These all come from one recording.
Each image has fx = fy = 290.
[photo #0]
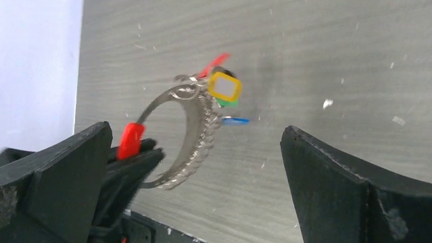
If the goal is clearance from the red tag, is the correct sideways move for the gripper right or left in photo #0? Right
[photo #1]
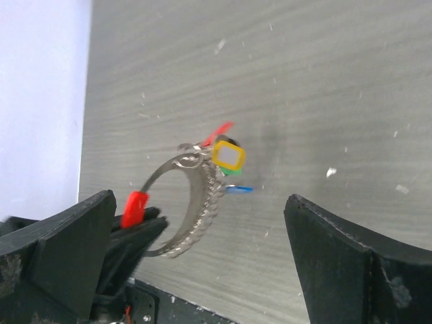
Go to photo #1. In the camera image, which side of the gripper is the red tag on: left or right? Left
